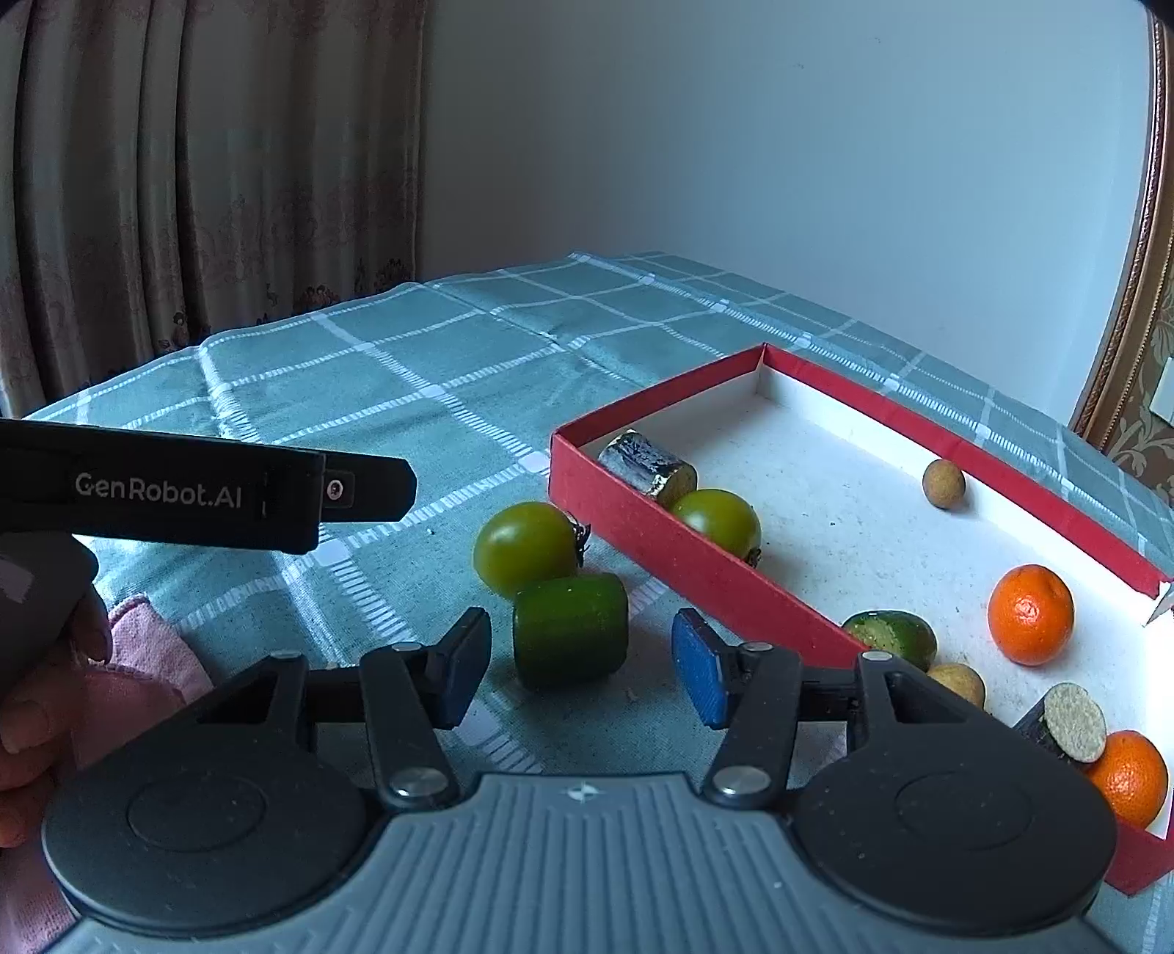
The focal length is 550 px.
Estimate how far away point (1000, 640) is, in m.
0.173
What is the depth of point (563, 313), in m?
0.424
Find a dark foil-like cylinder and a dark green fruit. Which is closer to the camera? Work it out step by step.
Dark foil-like cylinder: pixel (645, 467), depth ≈ 19.8 cm
Dark green fruit: pixel (893, 636), depth ≈ 14.8 cm
Compare the depths: 14.8 < 19.8
Closer: dark green fruit
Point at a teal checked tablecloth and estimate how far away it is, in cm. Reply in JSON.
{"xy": [410, 367], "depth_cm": 32.7}
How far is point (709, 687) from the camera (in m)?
0.097
